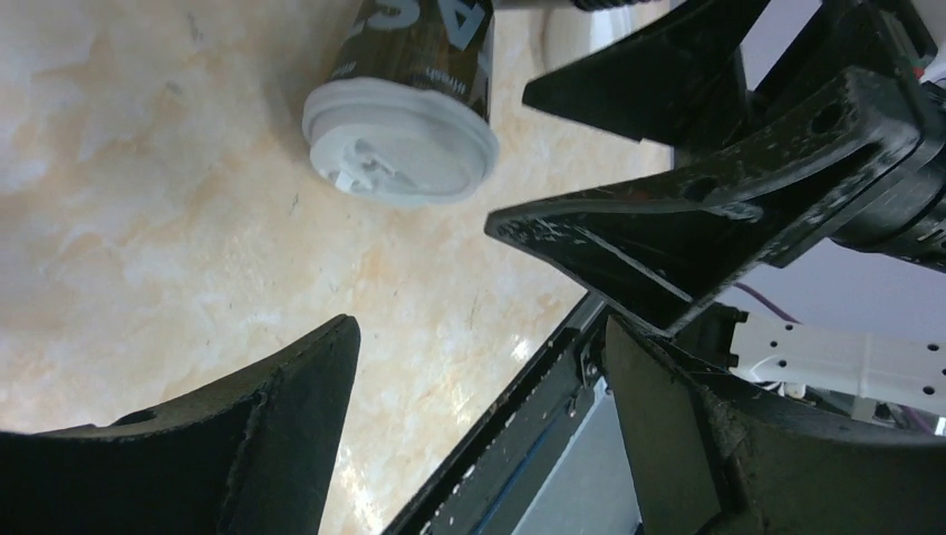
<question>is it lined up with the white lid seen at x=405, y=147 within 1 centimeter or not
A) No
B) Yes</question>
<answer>A)</answer>
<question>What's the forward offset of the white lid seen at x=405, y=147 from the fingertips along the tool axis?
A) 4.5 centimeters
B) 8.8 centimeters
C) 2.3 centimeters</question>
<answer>B)</answer>
